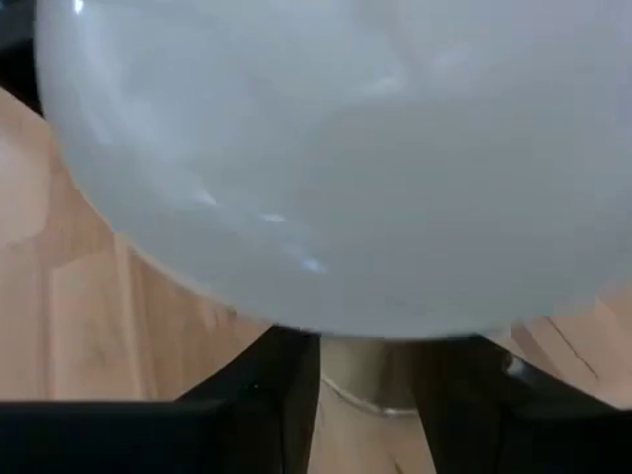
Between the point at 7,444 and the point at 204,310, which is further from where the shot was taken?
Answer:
point at 204,310
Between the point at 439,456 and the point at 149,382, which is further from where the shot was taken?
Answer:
point at 149,382
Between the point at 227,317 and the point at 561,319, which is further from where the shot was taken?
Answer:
point at 227,317
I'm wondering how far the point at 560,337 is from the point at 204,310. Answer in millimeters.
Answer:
172
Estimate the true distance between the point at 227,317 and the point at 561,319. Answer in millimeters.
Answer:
160
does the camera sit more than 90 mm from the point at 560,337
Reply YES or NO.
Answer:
YES
